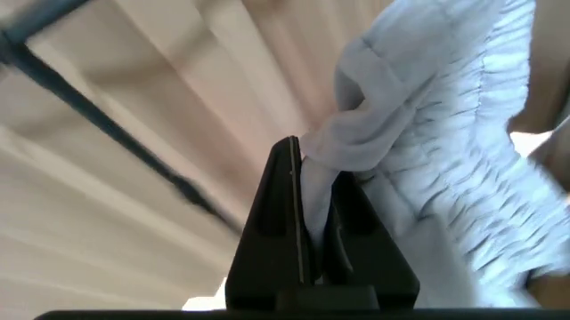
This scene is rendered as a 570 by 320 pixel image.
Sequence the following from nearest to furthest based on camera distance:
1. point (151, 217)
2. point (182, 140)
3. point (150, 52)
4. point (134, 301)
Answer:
point (150, 52) → point (182, 140) → point (151, 217) → point (134, 301)

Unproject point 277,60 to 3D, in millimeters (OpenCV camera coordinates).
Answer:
(-6, -206, 601)

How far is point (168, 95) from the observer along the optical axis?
0.571 metres

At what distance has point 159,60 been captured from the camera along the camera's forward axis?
1.774 feet

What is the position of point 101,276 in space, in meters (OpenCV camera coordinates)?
(-0.558, 0.367, 0.901)

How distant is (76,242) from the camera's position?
75.1 centimetres

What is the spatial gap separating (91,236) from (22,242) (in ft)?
0.462

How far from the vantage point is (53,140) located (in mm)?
530

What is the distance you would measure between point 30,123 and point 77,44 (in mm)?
182

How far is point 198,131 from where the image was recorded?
2.126 feet

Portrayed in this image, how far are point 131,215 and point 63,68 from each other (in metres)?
0.411

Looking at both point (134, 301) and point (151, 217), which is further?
point (134, 301)

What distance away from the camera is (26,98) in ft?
1.570

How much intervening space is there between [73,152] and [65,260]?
0.425 m

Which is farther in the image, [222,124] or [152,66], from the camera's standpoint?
[222,124]

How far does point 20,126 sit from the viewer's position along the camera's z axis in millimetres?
496

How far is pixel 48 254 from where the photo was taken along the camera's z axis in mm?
759

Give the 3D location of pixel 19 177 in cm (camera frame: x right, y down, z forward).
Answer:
(-52.9, 3.5, 58.5)

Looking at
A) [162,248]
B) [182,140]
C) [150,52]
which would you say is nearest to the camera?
[150,52]

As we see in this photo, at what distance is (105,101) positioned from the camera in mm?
490

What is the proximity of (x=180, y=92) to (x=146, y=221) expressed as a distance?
369 mm

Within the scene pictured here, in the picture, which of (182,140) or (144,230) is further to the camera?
(144,230)

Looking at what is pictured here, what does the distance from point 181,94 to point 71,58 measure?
19.6 centimetres
